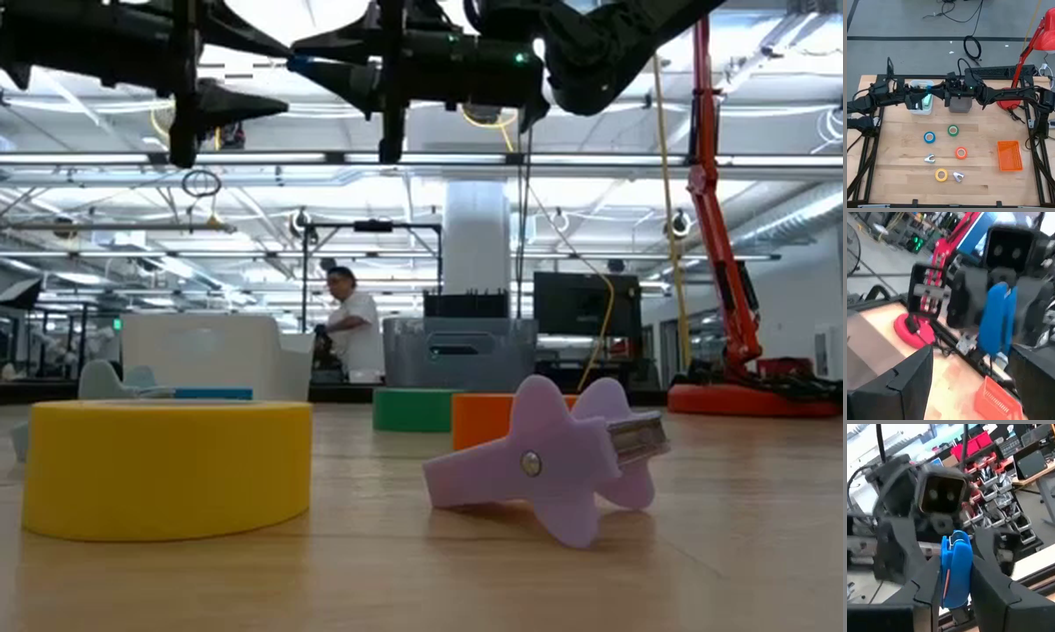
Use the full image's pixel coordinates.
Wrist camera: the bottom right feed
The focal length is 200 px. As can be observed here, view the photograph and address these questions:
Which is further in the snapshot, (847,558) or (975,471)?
(975,471)

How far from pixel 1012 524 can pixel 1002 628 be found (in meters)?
2.065

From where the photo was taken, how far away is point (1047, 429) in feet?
9.861

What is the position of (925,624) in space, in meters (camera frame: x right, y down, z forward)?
(-0.007, 0.024, 0.049)

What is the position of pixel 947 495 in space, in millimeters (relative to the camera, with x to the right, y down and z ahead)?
(-4, -33, 201)

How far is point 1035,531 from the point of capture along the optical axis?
8.665 feet

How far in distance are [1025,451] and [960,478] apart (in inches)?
75.31

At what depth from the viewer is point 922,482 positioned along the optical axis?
0.618ft

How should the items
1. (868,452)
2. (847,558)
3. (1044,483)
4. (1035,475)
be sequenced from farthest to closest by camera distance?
1. (868,452)
2. (1044,483)
3. (1035,475)
4. (847,558)

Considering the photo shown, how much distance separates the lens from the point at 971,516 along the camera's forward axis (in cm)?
211.9

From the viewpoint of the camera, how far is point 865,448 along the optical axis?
418.8 centimetres

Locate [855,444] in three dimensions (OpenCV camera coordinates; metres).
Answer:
(-2.074, -1.826, 4.052)

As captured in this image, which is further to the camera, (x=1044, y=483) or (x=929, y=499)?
(x=1044, y=483)

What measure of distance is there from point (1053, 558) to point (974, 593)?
0.537 meters

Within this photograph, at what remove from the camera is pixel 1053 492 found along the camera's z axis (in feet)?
11.016

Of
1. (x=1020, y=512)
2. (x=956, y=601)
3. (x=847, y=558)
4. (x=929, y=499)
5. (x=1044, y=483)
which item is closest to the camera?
(x=956, y=601)

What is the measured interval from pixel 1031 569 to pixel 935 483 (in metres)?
0.463

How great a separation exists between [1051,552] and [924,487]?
516 millimetres

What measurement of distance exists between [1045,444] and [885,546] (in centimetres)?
233.2

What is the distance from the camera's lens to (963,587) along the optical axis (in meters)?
0.098

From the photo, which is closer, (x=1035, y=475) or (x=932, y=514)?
(x=932, y=514)

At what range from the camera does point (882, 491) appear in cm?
23.9

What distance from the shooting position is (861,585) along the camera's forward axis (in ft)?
11.924
